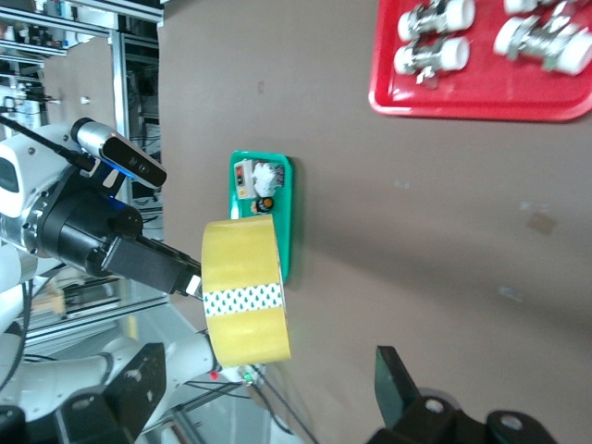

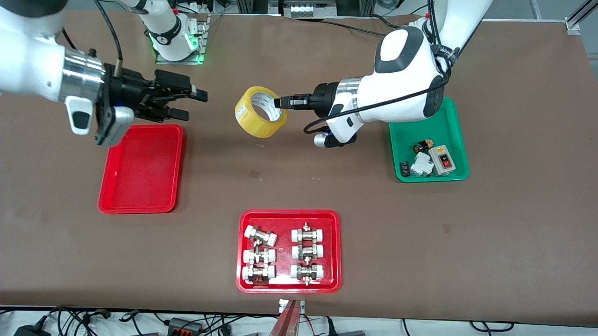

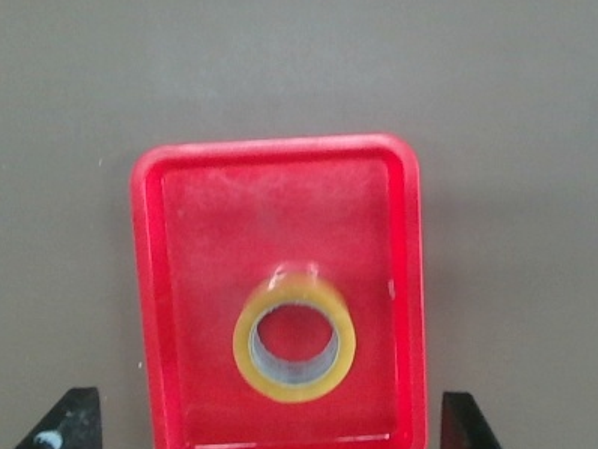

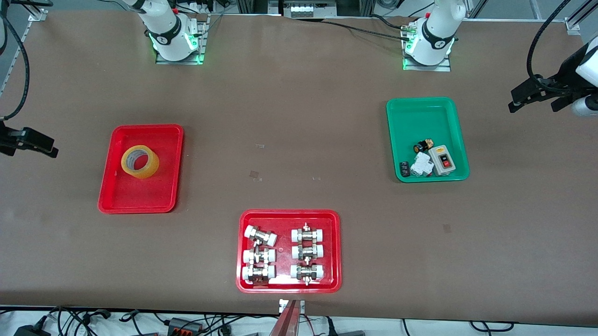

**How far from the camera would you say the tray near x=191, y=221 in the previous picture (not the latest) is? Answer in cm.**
Roughly 56.9 cm.

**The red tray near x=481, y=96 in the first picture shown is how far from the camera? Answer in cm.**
It's roughly 52.0 cm from the lens.

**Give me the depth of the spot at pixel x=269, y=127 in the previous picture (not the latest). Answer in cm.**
I'd say 55.3 cm.

